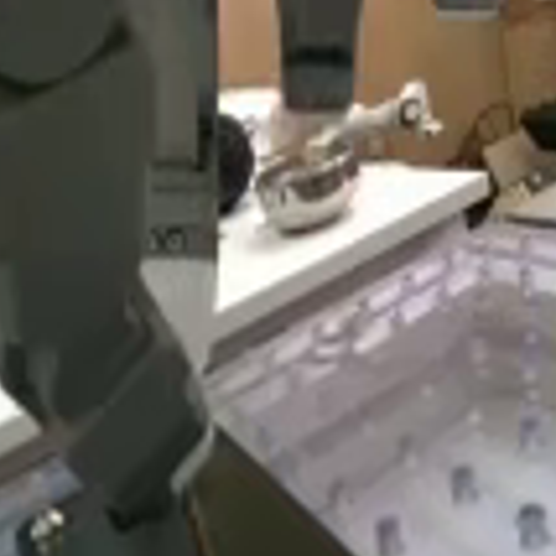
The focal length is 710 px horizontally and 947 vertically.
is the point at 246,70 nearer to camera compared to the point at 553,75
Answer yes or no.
yes
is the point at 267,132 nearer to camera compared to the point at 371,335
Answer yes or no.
no
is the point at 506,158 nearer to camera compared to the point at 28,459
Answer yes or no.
no
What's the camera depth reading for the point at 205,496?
21.0 centimeters
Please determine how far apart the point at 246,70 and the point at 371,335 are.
242.9 centimeters
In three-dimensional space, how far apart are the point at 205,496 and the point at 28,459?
41.4 centimeters
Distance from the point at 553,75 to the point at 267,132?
243.2 centimeters
